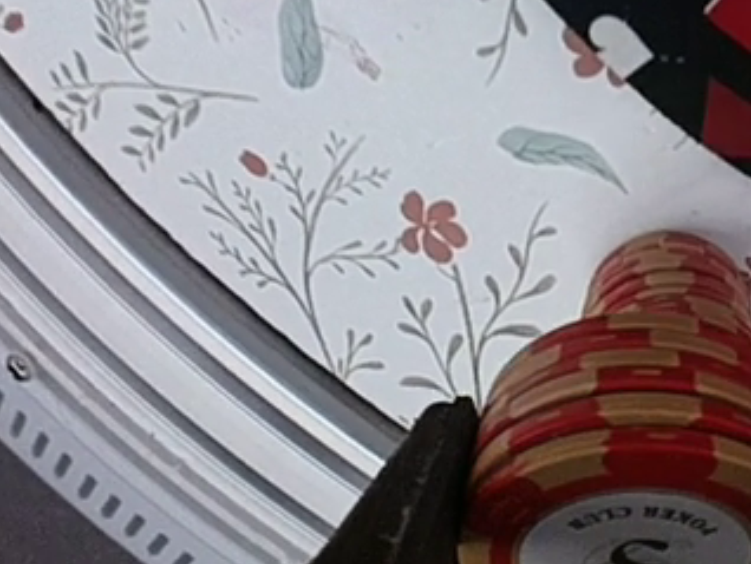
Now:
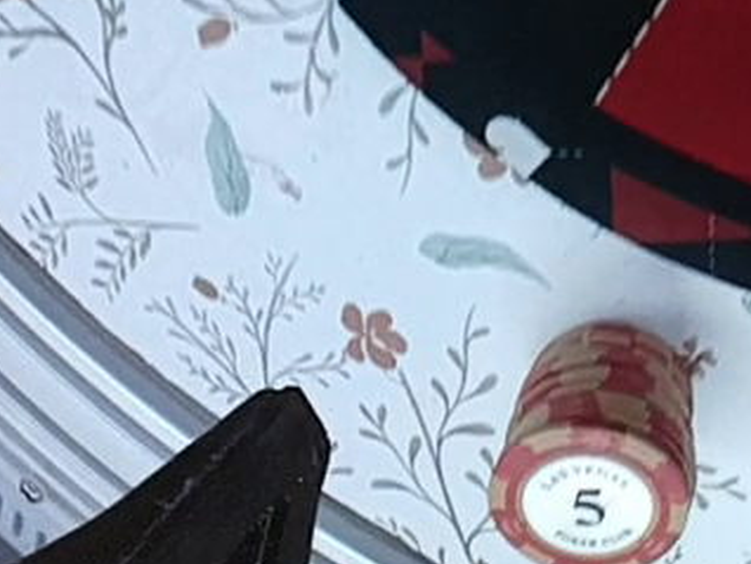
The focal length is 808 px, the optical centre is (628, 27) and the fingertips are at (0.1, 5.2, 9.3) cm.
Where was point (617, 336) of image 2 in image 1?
[691, 245]
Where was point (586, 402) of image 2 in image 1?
[680, 305]
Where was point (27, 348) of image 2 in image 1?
[35, 216]
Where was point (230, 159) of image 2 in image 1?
[304, 30]
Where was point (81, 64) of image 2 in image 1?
out of view
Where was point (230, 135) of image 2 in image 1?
[308, 5]
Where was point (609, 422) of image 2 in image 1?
[703, 326]
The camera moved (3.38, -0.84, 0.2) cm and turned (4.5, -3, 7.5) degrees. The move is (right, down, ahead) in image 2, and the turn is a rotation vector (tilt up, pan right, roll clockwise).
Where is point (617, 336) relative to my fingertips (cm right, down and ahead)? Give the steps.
Match in image 1: (691, 245)
Lens distortion: large, but it mostly cancels out here
With the camera's turn undone = (691, 245) rotated by (-4.5, 3, -7.5) degrees = (769, 303)
Shift in x = 769 - 617 = 152 px
Pixels from centre = 769 - 628 = 141 px
Depth = (focal length * move right - pixels from centre * move ahead) / shift = (808 * 3.38 - 141 * 0.2) / 152 = (2731.04 - 28.2) / 152 = 2702.84 / 152 = 17.8 cm
Right of the camera ~ -0.2 cm
Down from the camera ~ 7.2 cm
From the fingertips = (right, down, depth) - fingertips = (-0.2, 7.2, 17.8) - (0.1, 5.2, 9.3) = (-0.3, 2.0, 8.5) cm
Between the fingers? no
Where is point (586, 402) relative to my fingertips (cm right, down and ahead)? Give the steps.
Match in image 1: (680, 305)
Lens distortion: large, but it mostly cancels out here
With the camera's turn undone = (680, 305) rotated by (-4.5, 3, -7.5) degrees = (766, 367)
Shift in x = 766 - 586 = 180 px
Pixels from centre = 766 - 628 = 138 px
Depth = (focal length * move right - pixels from centre * move ahead) / shift = (808 * 3.38 - 138 * 0.2) / 180 = (2731.04 - 27.6) / 180 = 2703.44 / 180 = 15.0 cm
Right of the camera ~ -0.8 cm
Down from the camera ~ 7.5 cm
From the fingertips = (right, down, depth) - fingertips = (-0.8, 7.5, 15.0) - (0.1, 5.2, 9.3) = (-0.9, 2.3, 5.7) cm
Between the fingers? no
